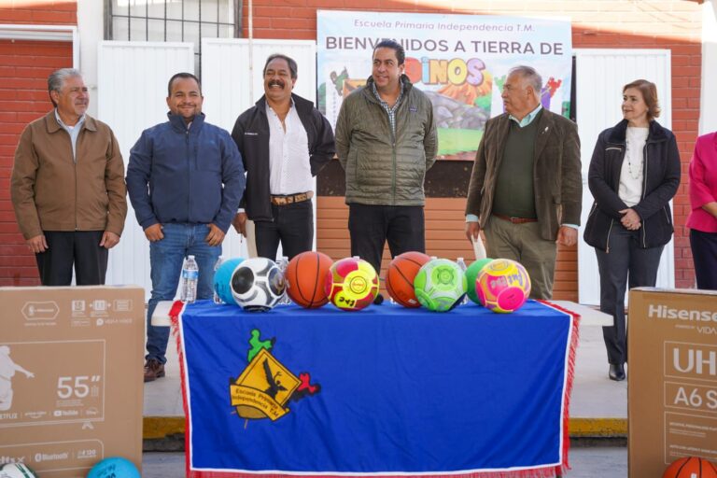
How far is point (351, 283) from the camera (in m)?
3.439
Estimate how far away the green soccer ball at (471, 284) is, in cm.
364.5
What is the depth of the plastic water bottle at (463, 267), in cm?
395.3
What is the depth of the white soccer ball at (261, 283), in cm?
341.8
